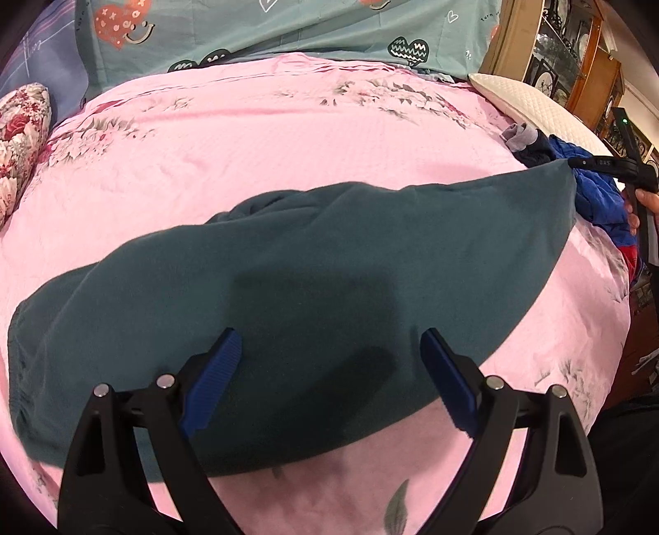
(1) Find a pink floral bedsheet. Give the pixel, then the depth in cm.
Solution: (268, 148), 24 centimetres
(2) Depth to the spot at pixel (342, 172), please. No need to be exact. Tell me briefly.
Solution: 23 centimetres or so.
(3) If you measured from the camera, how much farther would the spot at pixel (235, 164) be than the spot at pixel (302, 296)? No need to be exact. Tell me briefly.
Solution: 9 centimetres, approximately.
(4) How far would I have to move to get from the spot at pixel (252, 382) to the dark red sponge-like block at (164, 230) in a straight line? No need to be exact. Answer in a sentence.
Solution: I'd need a view that shows the dark red sponge-like block, and this one doesn't.
